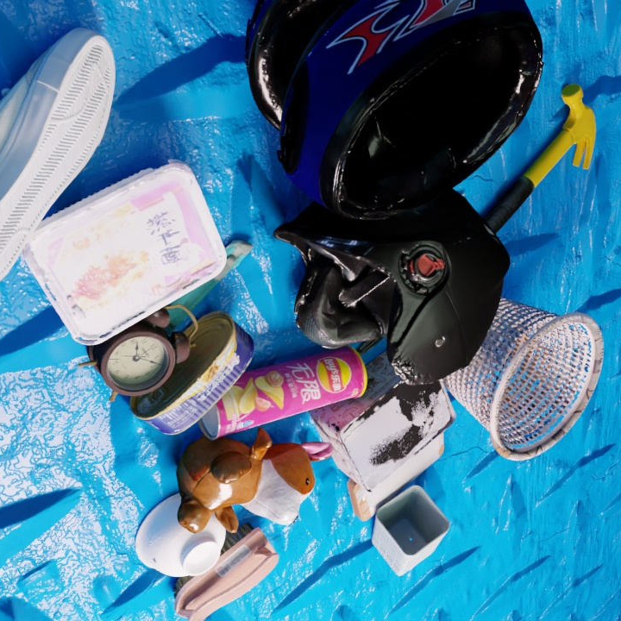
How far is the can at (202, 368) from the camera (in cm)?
88.5
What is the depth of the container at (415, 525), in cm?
124.5
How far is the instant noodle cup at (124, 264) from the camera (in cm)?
77.7
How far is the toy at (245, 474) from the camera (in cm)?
99.0
